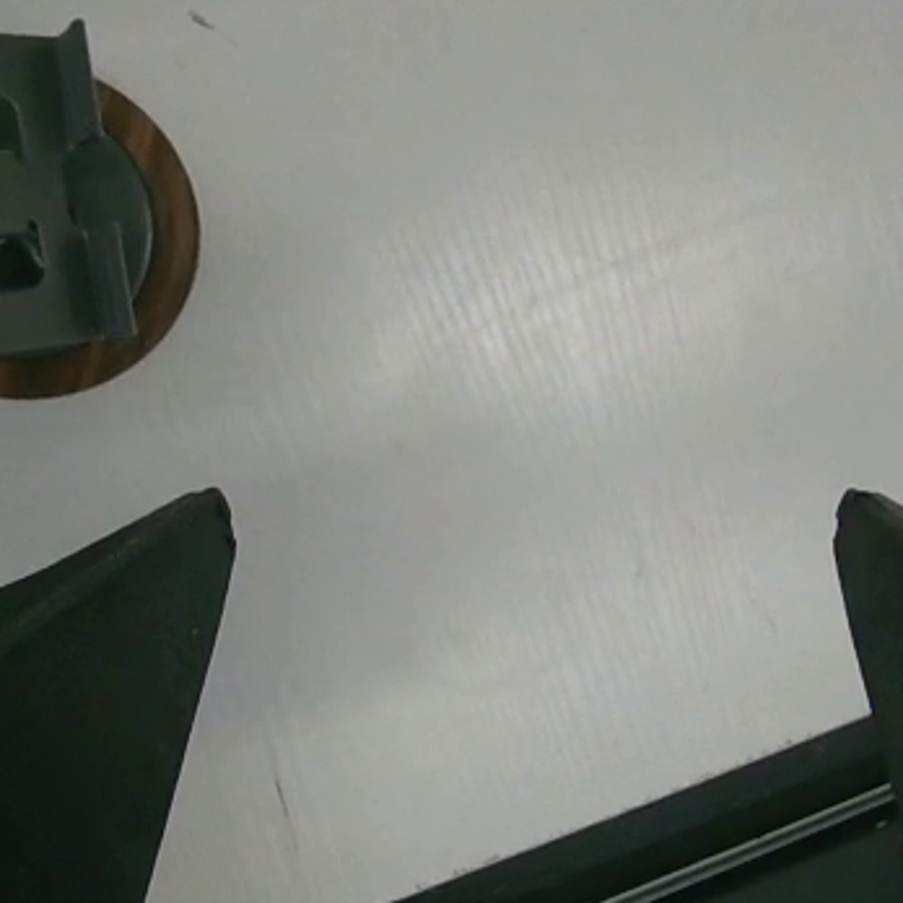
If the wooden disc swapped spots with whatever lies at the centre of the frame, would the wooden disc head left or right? right
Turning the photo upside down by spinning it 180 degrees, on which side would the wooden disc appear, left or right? right
